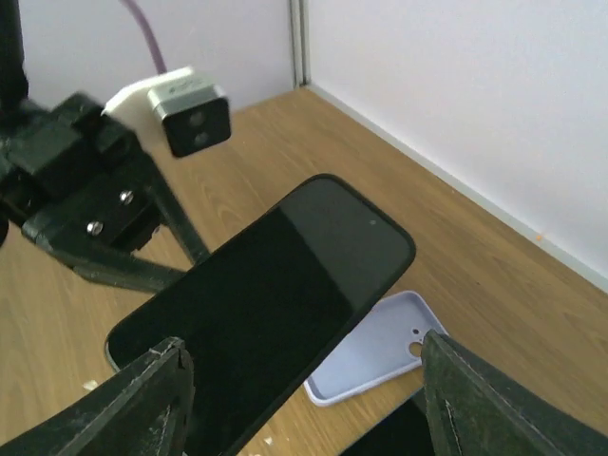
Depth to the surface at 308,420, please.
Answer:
0.333m
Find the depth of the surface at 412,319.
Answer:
0.392m
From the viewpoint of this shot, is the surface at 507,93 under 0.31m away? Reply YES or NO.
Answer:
NO
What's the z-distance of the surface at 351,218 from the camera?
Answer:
0.203m
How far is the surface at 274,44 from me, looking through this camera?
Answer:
0.721m
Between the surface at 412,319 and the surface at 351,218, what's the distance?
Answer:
0.232m
